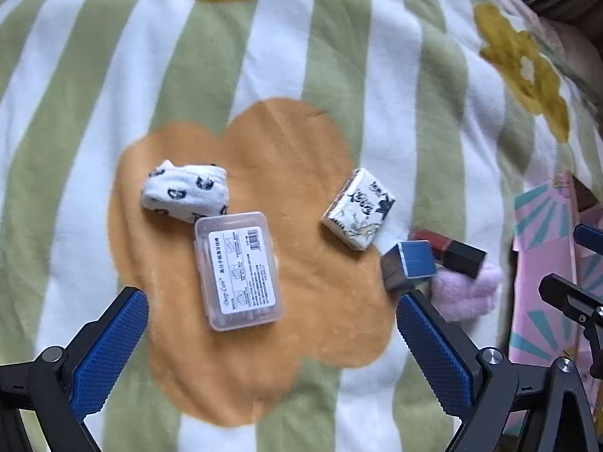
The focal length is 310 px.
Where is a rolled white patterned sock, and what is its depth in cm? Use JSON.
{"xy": [186, 191], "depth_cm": 22.6}
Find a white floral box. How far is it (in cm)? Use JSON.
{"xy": [359, 208], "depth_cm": 26.3}
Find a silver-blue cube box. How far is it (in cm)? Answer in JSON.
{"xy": [408, 265], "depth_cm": 24.2}
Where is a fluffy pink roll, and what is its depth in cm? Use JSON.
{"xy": [469, 294], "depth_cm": 23.8}
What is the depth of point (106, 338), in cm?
7.7
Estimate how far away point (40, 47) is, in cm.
24.1
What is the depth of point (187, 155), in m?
0.262
